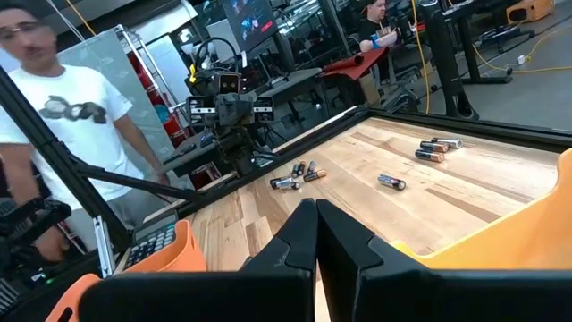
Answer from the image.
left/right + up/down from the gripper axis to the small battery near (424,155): right 20.5 cm; down 10.2 cm
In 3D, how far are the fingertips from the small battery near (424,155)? 41.9 cm
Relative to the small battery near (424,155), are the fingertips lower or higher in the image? lower
